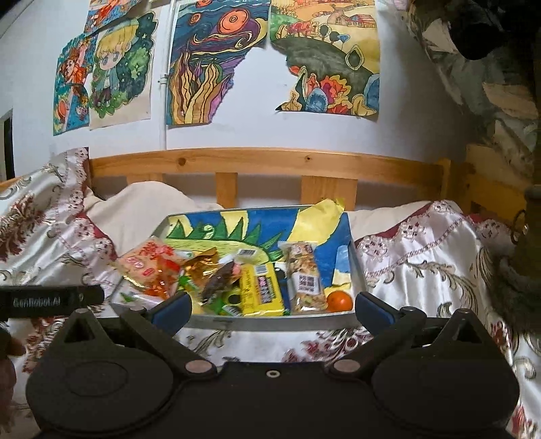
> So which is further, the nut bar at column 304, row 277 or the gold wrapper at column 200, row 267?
the gold wrapper
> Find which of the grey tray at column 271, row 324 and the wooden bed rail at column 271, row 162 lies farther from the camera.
the wooden bed rail
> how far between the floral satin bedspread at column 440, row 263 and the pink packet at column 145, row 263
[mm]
~422 mm
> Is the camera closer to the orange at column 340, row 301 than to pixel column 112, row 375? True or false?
false
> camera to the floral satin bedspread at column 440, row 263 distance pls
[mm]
~283 mm
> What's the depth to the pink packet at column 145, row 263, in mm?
~351 mm
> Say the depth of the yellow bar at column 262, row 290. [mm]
~315 mm
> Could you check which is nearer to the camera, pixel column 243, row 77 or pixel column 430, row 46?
pixel column 430, row 46
